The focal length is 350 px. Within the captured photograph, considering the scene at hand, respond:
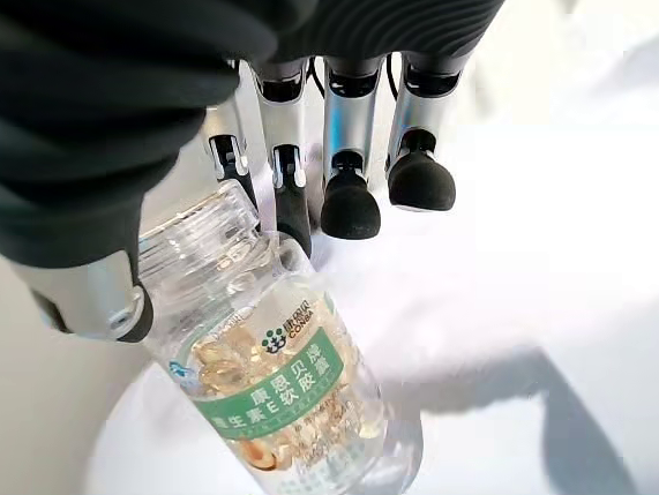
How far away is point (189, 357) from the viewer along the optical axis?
79 millimetres

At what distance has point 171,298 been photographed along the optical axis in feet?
0.260

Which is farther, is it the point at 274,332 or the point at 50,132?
the point at 274,332

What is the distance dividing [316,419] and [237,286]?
3.8 centimetres

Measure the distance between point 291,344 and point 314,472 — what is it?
0.035 metres

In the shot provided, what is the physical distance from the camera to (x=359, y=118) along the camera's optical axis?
109mm

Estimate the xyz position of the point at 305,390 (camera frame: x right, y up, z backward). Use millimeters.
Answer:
(-6, -34, -83)

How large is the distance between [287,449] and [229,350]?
2.9 centimetres

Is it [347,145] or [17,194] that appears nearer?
[17,194]

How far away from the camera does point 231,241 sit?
0.083 metres

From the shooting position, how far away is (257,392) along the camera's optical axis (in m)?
0.079

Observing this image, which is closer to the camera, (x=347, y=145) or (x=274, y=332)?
(x=274, y=332)

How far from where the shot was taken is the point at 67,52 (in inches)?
1.29

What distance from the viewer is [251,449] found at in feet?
0.273

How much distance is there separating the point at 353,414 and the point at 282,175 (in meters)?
0.078

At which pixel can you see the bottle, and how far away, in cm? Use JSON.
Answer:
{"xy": [276, 381], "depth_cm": 8.0}

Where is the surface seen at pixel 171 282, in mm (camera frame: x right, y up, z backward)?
(-35, -8, -79)

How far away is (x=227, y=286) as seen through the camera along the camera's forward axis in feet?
0.263
